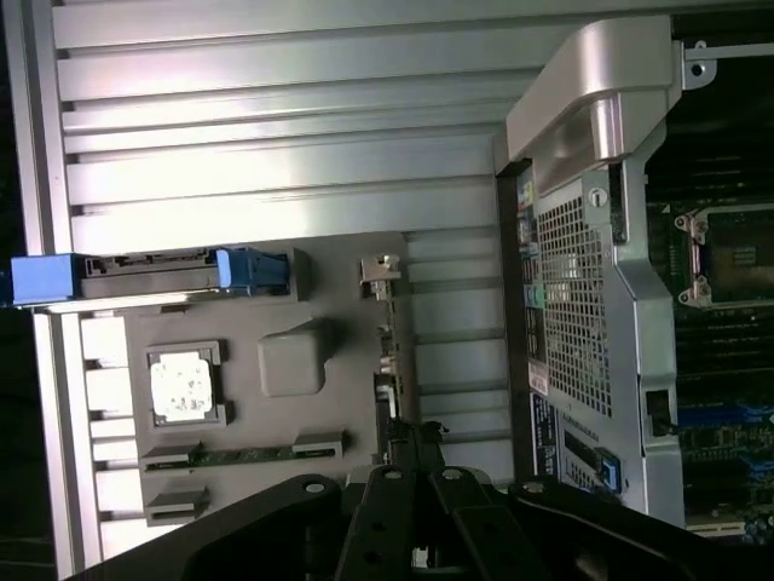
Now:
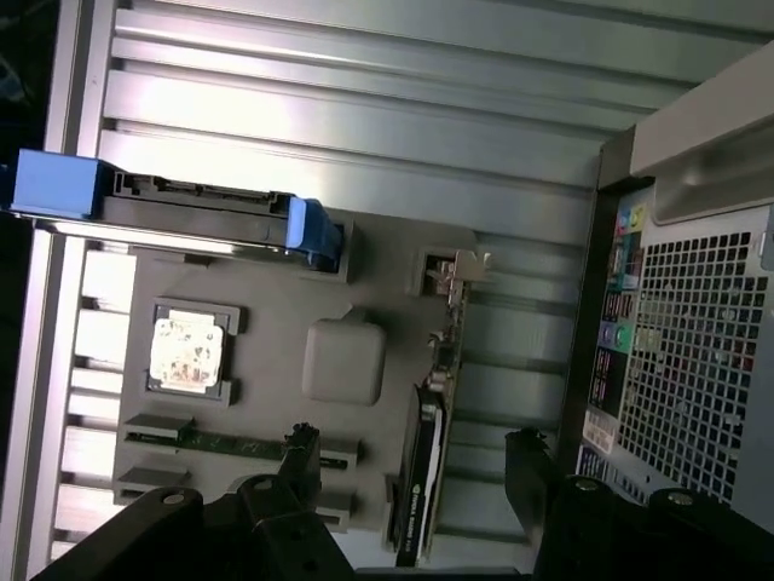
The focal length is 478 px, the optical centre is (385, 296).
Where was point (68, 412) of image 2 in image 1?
[94, 460]
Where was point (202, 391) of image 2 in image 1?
[202, 417]
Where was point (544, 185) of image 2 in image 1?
[453, 181]
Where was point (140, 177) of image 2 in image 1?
[104, 259]
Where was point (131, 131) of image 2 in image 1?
[96, 211]
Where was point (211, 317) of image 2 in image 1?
[195, 354]
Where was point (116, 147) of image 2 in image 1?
[86, 228]
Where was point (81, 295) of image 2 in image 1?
[84, 360]
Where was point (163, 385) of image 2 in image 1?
[168, 419]
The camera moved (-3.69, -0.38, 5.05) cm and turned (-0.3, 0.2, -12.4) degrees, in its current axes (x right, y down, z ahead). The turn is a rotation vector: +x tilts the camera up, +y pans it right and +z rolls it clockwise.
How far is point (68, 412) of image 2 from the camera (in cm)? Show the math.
Match in image 1: (94, 460)
Lens distortion: small
Corrected for the turn = (94, 460) rotated by (0.3, -0.2, 12.4) degrees = (64, 391)
Disparity in y = 391 - 412 = -21 px
Pixels from centre = 391 - 296 = 95 px
Depth = (focal length * move down - pixels from centre * move ahead) / disparity = (478 * (-0.38) - 95 * 5.05) / (-21) = (-181.64 - 479.75) / (-21) = -661.39 / (-21) = 31.5 cm
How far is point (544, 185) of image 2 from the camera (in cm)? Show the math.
Match in image 1: (453, 181)
Lens distortion: small
Corrected for the turn = (453, 181) rotated by (0.3, -0.2, 12.4) degrees = (475, 196)
Disparity in x = 475 - 544 = -69 px
Pixels from centre = 475 - 385 = 90 px
Depth = (focal length * move right - pixels from centre * move ahead) / disparity = (478 * (-3.69) - 90 * 5.05) / (-69) = (-1763.82 - 454.5) / (-69) = -2218.32 / (-69) = 32.1 cm
